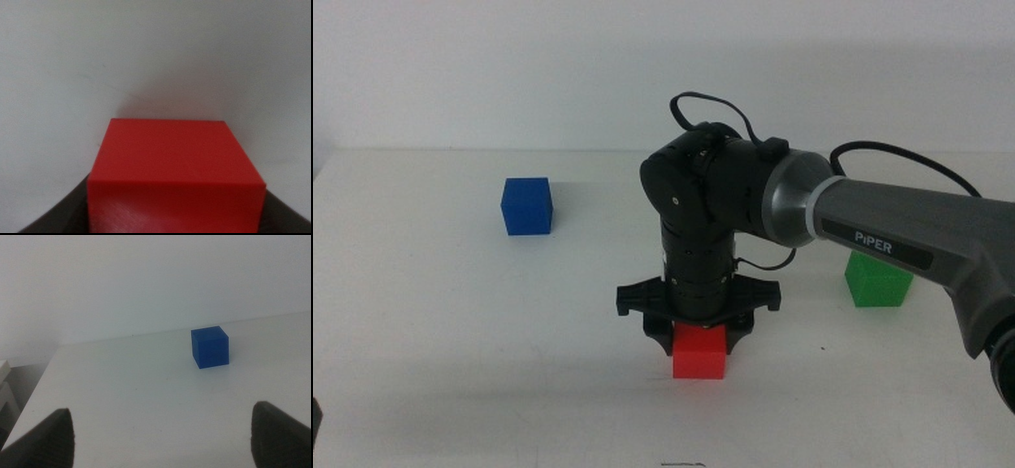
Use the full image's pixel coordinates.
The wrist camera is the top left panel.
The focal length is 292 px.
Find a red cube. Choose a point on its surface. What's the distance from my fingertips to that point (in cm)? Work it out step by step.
Where the fingertips would meet: pixel (164, 196), depth ≈ 11.9 cm
Red cube: pixel (175, 174), depth ≈ 8.6 cm
Ahead = object depth - fingertip depth = 8.6 - 11.9 = -3.3 cm
Right of the fingertips ≈ 0.1 cm
Down from the fingertips ≈ -1.5 cm
Distance = sqrt(ahead^2 + right^2 + down^2) = sqrt((-3.3)^2 + 0.1^2 + (-1.5)^2) = 3.6 cm
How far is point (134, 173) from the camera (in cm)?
8.6
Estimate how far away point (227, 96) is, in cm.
13.1
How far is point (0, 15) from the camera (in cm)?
12.0
